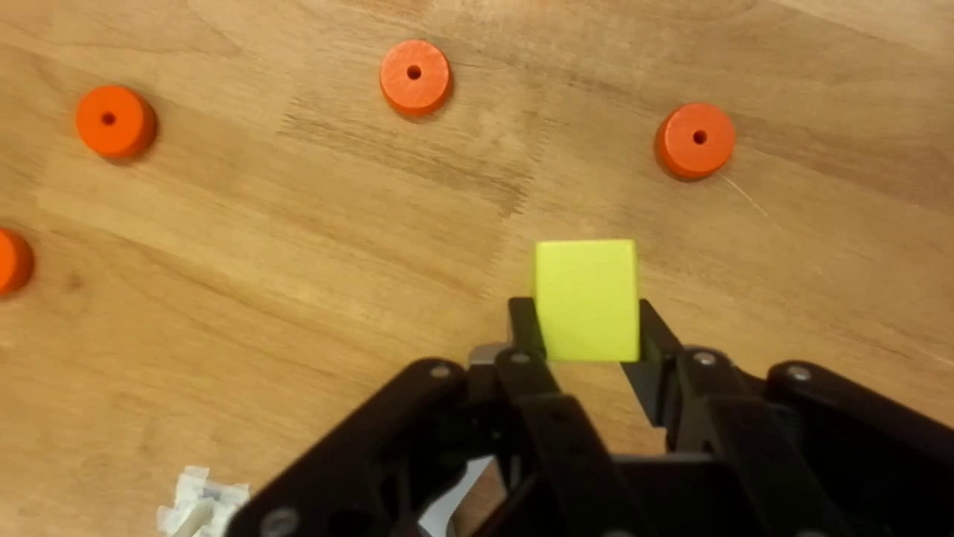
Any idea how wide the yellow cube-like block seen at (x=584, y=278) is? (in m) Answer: roughly 0.028 m
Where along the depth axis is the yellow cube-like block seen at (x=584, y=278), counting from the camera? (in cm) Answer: The depth is 15.3 cm.
